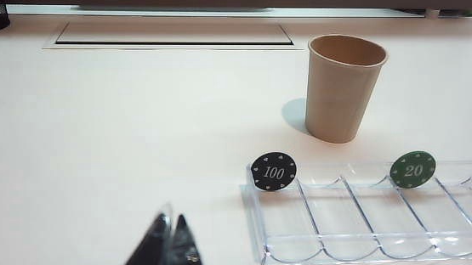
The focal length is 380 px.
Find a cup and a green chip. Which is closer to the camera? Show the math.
Cup: pixel (337, 106), depth ≈ 36.8 cm
Green chip: pixel (412, 170), depth ≈ 32.6 cm
Depths: 32.6 < 36.8
Closer to the camera: green chip
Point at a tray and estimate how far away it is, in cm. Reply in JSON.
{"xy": [342, 212], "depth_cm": 31.0}
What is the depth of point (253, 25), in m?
0.695
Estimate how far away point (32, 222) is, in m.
0.291
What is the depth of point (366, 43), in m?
0.392
